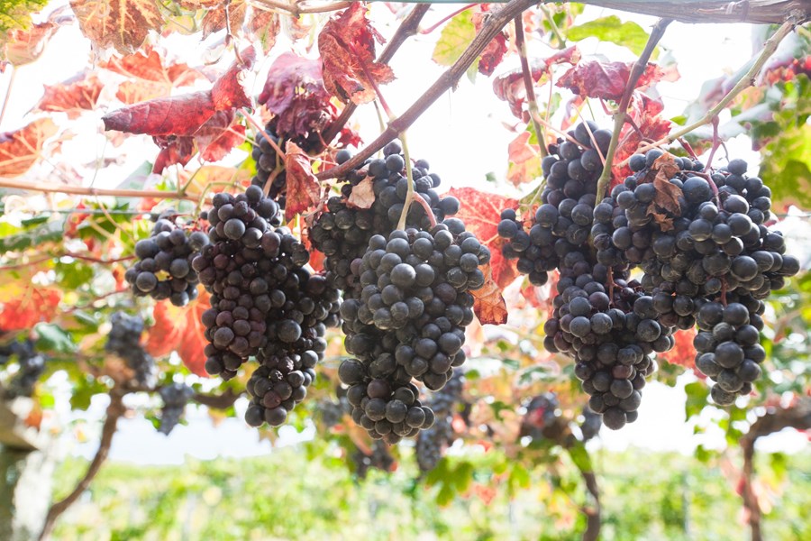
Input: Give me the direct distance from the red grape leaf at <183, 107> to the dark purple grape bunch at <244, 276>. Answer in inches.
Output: 5.7
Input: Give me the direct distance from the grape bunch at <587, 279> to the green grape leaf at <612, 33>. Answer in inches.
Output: 12.2
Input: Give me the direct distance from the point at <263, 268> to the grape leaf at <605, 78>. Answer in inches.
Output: 12.3
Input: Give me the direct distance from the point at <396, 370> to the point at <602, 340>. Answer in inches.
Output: 6.0
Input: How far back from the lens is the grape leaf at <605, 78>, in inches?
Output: 26.6
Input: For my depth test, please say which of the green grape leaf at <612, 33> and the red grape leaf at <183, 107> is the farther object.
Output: green grape leaf
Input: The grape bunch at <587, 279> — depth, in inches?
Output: 25.5
